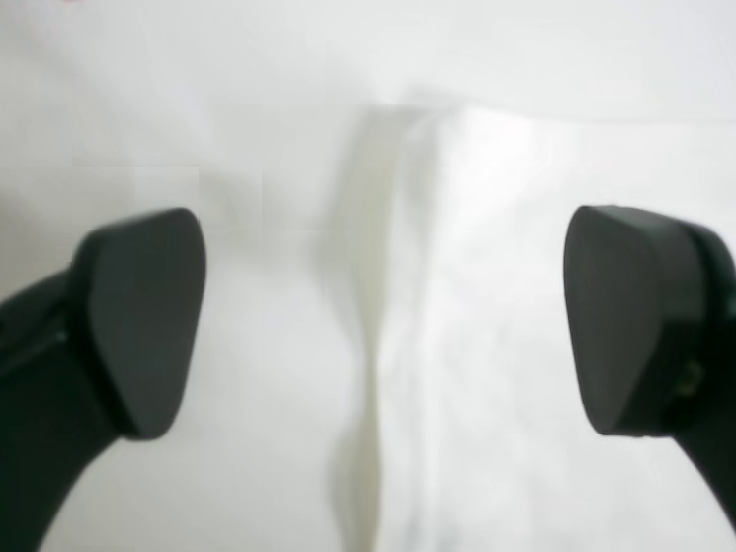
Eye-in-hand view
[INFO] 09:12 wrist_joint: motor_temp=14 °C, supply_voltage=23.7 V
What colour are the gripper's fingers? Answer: They are dark grey, almost black.
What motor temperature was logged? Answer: 14 °C
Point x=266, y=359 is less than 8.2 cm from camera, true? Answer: No
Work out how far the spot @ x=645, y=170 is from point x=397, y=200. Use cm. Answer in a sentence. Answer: The Euclidean distance from the spot @ x=645, y=170 to point x=397, y=200 measures 8.7 cm.
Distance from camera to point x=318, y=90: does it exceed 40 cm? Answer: No
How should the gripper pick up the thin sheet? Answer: Pinch its edge gently.
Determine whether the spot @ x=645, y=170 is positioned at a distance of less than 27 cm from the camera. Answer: Yes
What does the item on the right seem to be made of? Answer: It seems to be made of soft fabric.
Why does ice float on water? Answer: Ice floats because it is less dense than liquid water.
